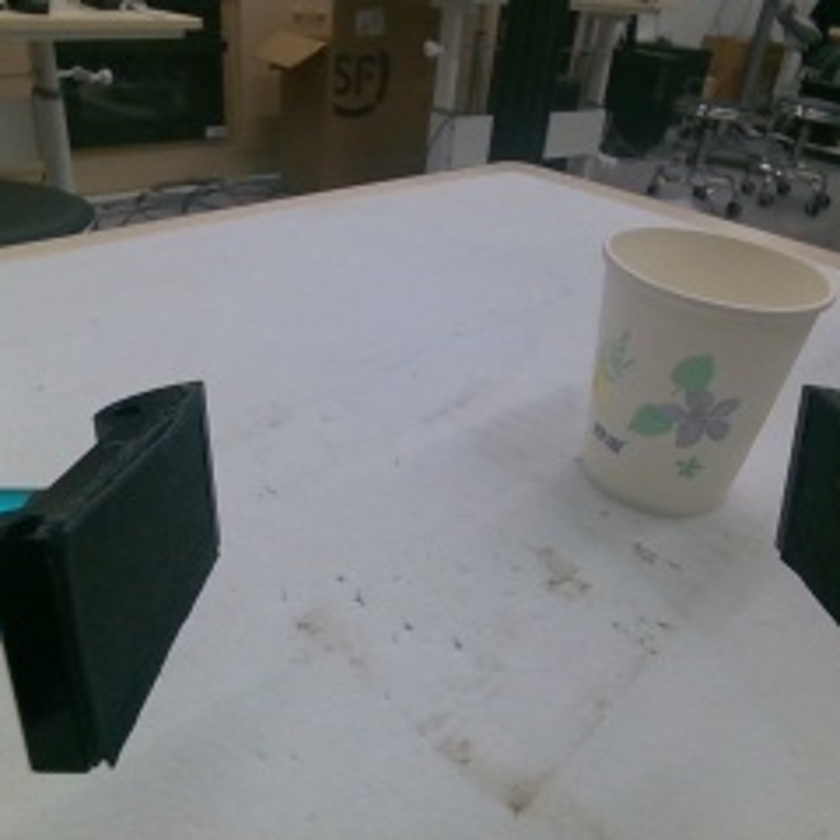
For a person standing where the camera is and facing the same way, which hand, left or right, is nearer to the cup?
right
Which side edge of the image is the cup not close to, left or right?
left
